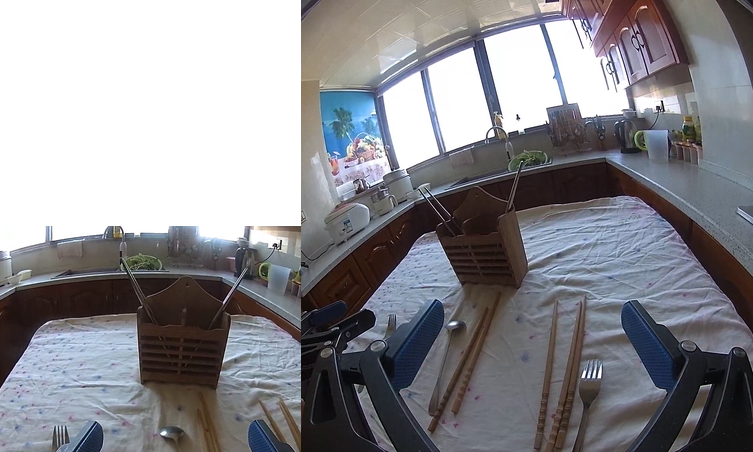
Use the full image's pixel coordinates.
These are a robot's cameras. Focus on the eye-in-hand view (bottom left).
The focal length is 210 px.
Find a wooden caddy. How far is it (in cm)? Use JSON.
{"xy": [184, 349], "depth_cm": 34.6}
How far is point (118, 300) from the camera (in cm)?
128.2
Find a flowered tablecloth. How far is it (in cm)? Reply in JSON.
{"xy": [82, 373], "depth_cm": 39.4}
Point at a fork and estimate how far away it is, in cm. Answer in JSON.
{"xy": [60, 437], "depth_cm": 25.4}
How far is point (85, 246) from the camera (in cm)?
148.3
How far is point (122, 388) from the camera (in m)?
0.367
